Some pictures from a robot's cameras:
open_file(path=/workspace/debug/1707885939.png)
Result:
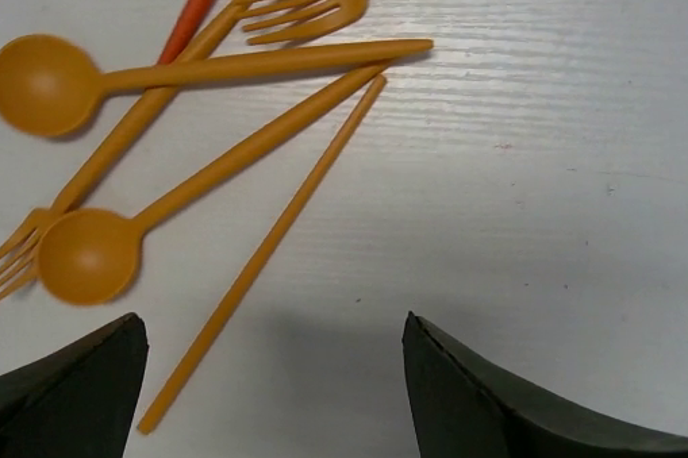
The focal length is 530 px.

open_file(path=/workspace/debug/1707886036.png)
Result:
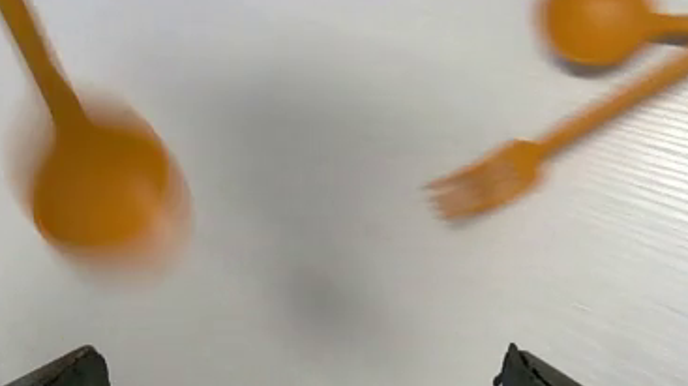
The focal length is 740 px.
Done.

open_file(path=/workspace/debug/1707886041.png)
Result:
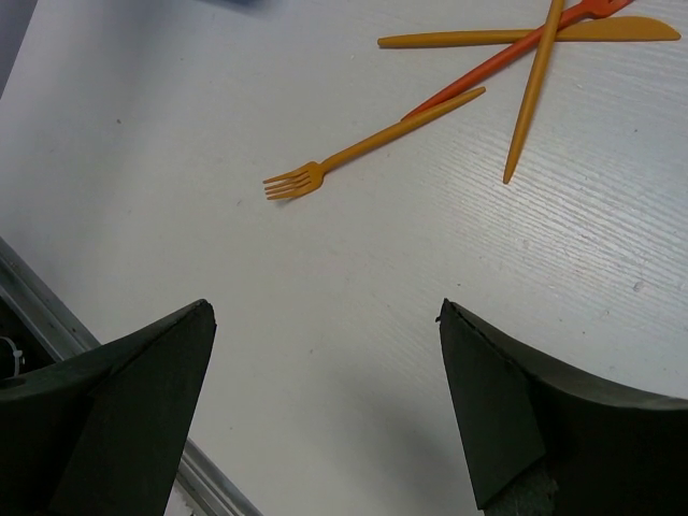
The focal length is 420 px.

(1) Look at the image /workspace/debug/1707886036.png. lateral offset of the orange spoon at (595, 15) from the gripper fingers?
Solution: right 10.8 centimetres
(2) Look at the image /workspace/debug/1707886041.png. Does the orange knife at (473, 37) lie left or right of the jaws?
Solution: right
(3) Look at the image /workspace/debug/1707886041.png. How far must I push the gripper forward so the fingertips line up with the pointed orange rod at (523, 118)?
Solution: approximately 16.2 centimetres
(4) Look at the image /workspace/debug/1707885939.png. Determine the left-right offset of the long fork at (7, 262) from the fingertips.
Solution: left 12.7 centimetres
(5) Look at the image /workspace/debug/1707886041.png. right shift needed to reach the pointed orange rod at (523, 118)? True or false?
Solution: true
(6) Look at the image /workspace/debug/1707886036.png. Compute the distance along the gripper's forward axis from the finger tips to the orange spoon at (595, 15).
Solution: approximately 18.3 centimetres
